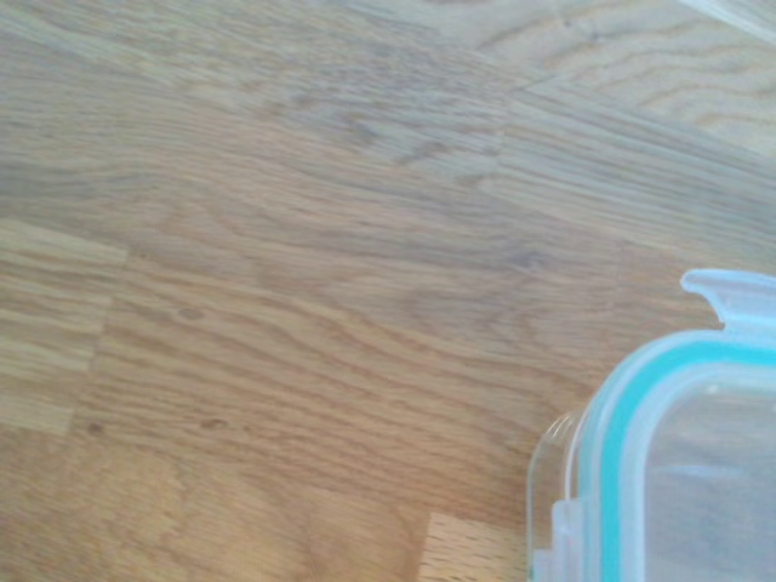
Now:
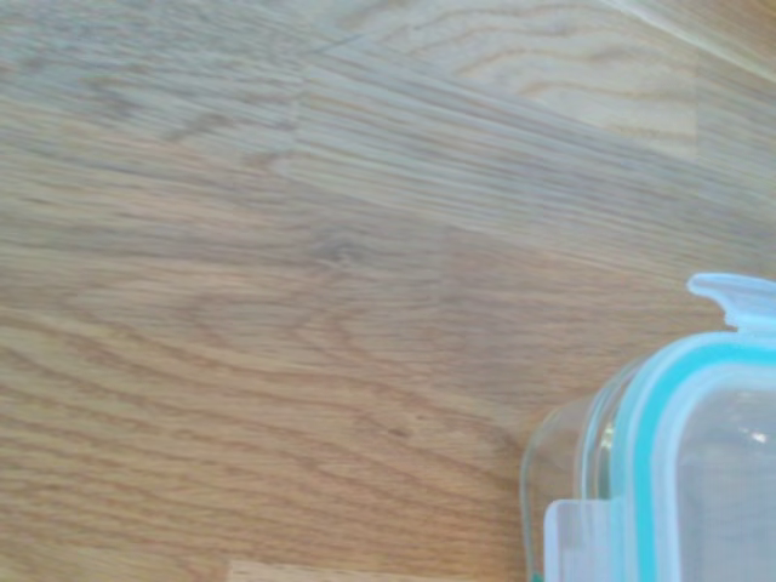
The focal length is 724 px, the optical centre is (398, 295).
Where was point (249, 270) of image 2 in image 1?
[455, 273]
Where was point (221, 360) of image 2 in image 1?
[430, 346]
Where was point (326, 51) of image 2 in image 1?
[527, 87]
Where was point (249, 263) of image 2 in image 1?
[455, 267]
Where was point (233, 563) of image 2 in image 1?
[433, 514]
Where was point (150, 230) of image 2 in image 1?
[381, 236]
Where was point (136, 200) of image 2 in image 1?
[372, 211]
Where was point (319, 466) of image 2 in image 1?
[504, 441]
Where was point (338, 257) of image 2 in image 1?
[528, 266]
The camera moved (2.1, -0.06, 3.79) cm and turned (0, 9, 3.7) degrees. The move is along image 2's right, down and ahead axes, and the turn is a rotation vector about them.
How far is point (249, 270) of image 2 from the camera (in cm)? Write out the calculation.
Match in image 1: (455, 273)
Lens distortion: small
Corrected for the turn = (455, 273) rotated by (0, -9, -3.7) degrees = (340, 273)
Shift in x = 340 − 249 = 91 px
Pixels from centre = 340 − 398 = -58 px
Depth = (focal length × move right − pixels from centre × move ahead) ÷ shift = (724 × 2.1 − (-58) × 3.79) ÷ 91 = (1520.4 − (-219.82)) ÷ 91 = 1740.22 ÷ 91 = 19.1 cm
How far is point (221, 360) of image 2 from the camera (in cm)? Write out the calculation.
Match in image 1: (430, 346)
Lens distortion: small
Corrected for the turn = (430, 346) rotated by (0, -9, -3.7) degrees = (319, 348)
Shift in x = 319 − 221 = 98 px
Pixels from centre = 319 − 398 = -79 px
Depth = (focal length × move right − pixels from centre × move ahead) ÷ shift = (724 × 2.1 − (-79) × 3.79) ÷ 98 = (1520.4 − (-299.41)) ÷ 98 = 1819.81 ÷ 98 = 18.6 cm
